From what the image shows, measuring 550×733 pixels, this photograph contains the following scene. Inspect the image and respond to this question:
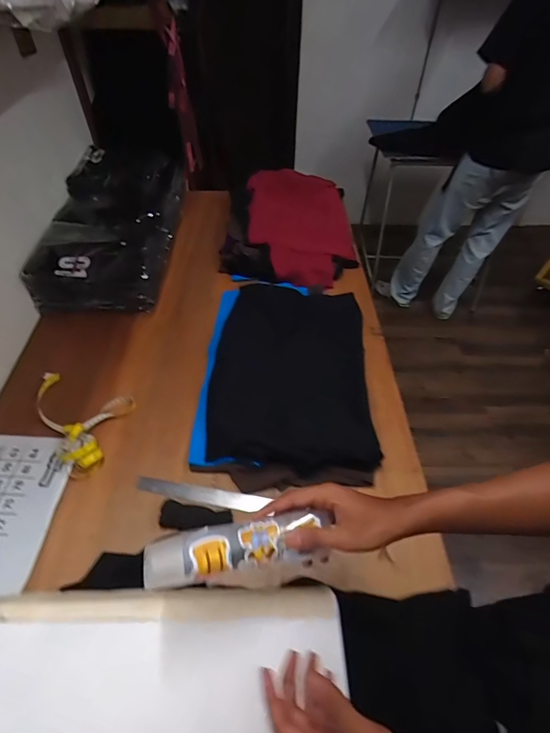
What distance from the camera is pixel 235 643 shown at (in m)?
0.47

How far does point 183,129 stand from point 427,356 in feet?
5.01

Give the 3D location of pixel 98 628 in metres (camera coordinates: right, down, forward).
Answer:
(-0.208, 0.309, 0.473)

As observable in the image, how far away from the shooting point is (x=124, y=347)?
3.128 feet

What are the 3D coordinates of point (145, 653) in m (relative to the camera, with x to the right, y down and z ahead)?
(-0.148, 0.329, 0.458)

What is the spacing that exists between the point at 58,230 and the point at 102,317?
0.30m

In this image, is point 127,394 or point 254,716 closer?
point 254,716

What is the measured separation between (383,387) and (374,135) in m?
1.49

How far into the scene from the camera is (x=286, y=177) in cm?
135.1

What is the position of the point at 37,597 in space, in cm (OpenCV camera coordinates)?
(-29.8, 29.0, 50.3)

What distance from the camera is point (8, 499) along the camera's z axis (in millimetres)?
743

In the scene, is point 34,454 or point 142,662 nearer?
point 142,662

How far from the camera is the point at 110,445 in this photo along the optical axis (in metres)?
0.81

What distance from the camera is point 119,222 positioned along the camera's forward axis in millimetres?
1137

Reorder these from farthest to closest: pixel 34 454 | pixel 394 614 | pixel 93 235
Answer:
pixel 93 235
pixel 34 454
pixel 394 614

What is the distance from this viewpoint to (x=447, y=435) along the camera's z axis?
5.939ft

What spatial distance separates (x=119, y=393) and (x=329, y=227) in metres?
0.87

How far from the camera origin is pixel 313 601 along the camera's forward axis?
1.667 feet

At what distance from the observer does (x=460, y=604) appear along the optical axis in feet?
2.11

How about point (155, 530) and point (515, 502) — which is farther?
point (155, 530)

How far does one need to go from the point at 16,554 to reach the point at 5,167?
3.079 ft

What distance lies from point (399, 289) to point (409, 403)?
0.74 metres

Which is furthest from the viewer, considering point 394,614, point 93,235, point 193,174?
point 193,174
